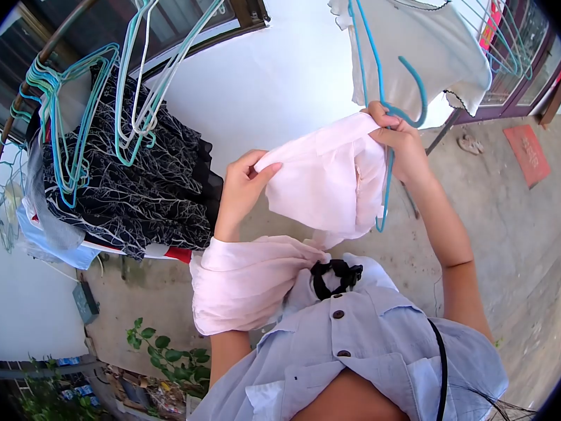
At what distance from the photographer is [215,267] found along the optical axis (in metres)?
0.295

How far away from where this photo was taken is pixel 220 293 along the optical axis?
0.970 ft

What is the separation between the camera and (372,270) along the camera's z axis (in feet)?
1.486

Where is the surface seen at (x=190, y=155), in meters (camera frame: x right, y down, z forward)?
(-0.334, -0.205, 0.734)

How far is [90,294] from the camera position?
4.980 feet

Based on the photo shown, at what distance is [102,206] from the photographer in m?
0.319

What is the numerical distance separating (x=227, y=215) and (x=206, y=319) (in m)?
0.178

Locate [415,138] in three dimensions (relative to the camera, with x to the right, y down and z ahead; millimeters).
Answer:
(146, -77, 189)

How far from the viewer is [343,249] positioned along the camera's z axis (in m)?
1.263

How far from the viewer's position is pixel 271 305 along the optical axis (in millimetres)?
370

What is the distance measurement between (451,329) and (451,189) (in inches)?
60.67

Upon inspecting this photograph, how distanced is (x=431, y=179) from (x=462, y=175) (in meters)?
1.657

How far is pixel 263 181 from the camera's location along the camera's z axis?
0.286 meters

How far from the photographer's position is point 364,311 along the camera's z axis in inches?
9.20

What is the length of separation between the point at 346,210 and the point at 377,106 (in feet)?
0.547

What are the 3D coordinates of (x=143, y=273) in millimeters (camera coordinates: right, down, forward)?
(-1218, 566, 1586)
